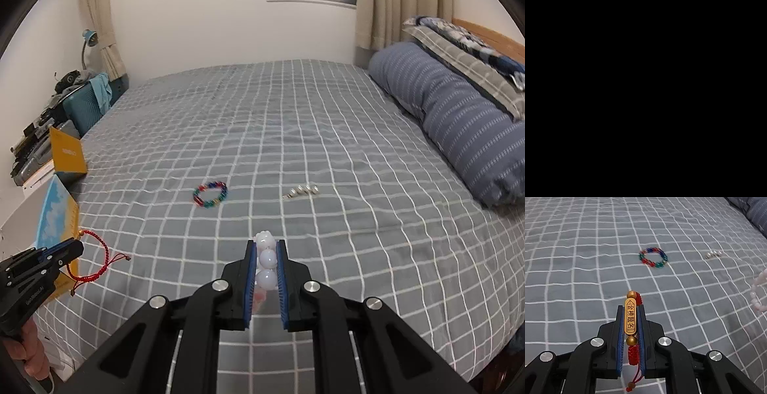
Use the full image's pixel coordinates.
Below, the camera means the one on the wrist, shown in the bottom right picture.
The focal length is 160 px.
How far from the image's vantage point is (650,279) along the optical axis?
304 millimetres

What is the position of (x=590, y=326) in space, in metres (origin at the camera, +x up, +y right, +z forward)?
(-0.049, -0.082, 0.235)

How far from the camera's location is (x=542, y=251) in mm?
298

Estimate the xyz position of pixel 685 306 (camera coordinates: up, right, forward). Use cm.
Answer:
(-2.0, 7.1, 28.7)

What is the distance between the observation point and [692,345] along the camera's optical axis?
0.808 feet

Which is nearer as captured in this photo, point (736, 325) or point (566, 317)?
point (566, 317)

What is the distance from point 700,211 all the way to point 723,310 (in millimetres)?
467

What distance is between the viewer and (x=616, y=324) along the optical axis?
0.099m

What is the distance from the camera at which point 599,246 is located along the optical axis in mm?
342

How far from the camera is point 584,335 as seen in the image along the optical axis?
22.4 cm

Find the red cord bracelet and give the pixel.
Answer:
(631, 321)

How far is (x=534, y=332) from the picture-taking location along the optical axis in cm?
20.2

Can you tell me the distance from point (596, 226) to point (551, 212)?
7.59 inches

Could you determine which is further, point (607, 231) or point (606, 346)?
point (607, 231)

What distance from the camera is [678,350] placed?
0.255 feet

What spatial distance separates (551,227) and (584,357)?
0.427 metres

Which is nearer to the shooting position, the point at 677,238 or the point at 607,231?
the point at 607,231

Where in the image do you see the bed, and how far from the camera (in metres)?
(583, 225), 0.384 metres
